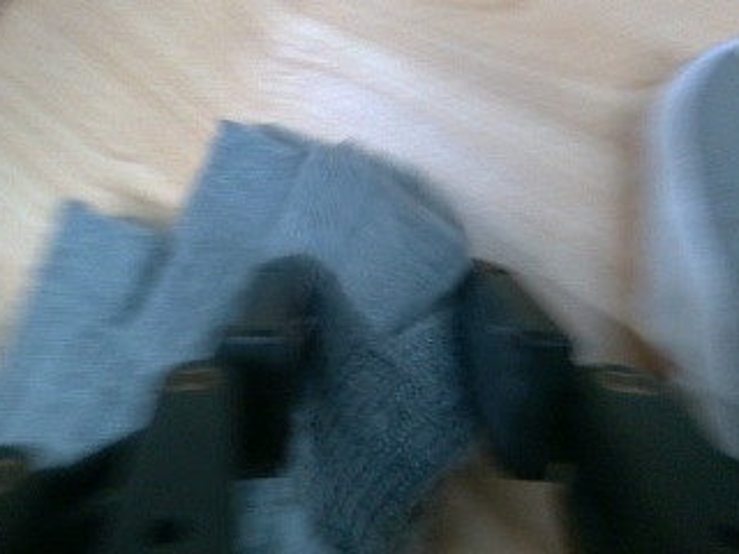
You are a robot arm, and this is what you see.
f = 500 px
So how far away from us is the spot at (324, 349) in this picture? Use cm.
9.0 centimetres
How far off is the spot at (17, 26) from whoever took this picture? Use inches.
6.3 inches
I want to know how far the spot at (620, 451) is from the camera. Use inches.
2.3 inches
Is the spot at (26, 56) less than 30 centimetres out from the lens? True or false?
true
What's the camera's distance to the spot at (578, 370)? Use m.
0.074 metres
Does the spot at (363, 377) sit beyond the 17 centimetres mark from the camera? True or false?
false
